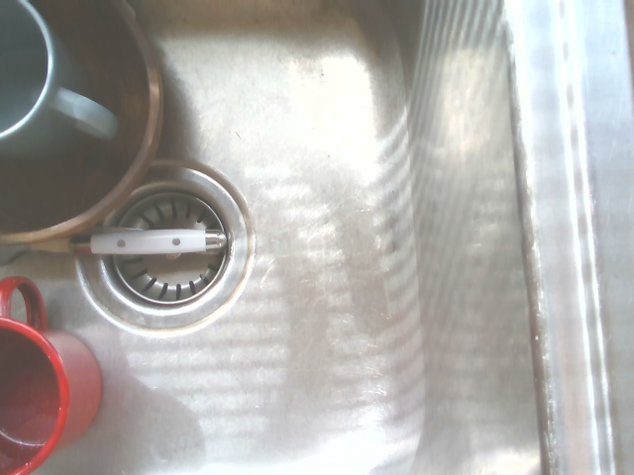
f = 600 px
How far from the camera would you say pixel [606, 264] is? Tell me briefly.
The camera sees pixel [606, 264] at a depth of 19.9 cm.

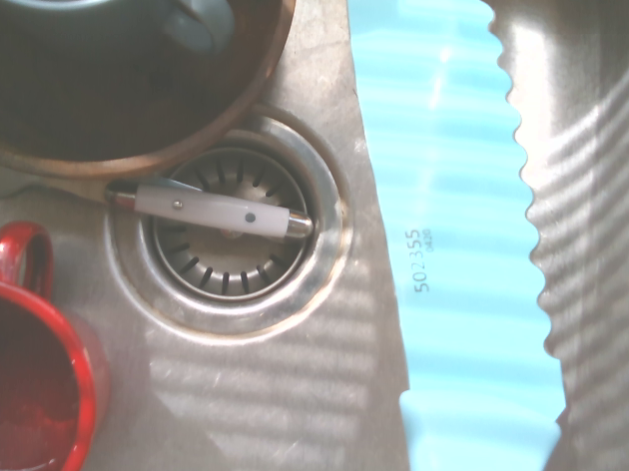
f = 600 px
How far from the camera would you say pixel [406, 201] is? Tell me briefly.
The camera sees pixel [406, 201] at a depth of 30.4 cm.

